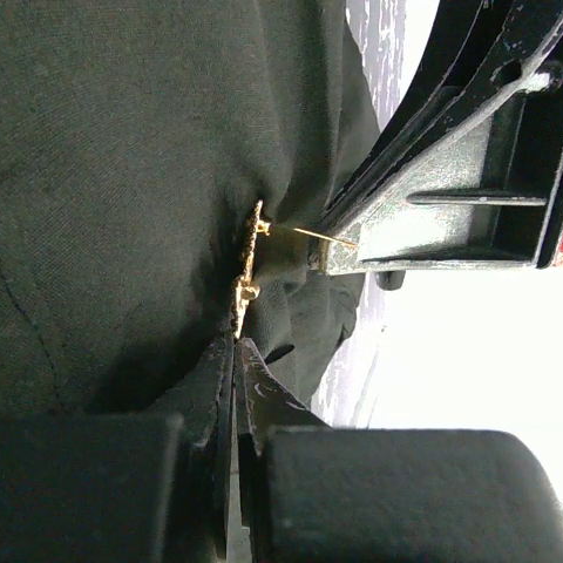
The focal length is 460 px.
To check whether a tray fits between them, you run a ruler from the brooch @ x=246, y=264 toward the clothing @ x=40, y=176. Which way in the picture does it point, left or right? Left.
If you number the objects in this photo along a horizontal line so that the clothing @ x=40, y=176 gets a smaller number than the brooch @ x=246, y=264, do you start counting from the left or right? Left.
